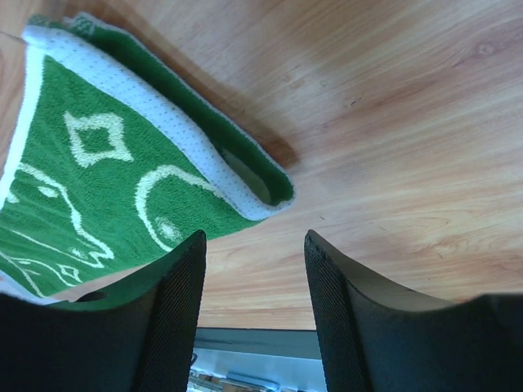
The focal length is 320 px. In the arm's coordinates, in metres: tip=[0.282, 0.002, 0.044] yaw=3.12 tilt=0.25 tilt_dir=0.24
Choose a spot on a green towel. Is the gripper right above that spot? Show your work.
Green towel: pixel (124, 163)
Spot straight below the gripper: (268, 192)
Offset right in the image: about -0.075 m
Offset up in the image: about 0.011 m
Image right, in the arm's axes = (cos(yaw), sin(yaw)) = (cos(3.12), sin(3.12)) = (-1.000, 0.022)
Image up, in the arm's axes = (-sin(yaw), cos(yaw)) = (-0.022, -1.000)
Move = offset right * image right + offset up * image up = -0.075 * (-1.000, 0.022) + 0.011 * (-0.022, -1.000) = (0.075, -0.013) m
Goal = tip + move = (0.282, 0.002) + (0.075, -0.013) = (0.357, -0.011) m
Distance to move = sqrt(0.075^2 + (-0.013)^2) = 0.076 m
Lined up (within 0.02 m)? 0.076 >= 0.02, so no
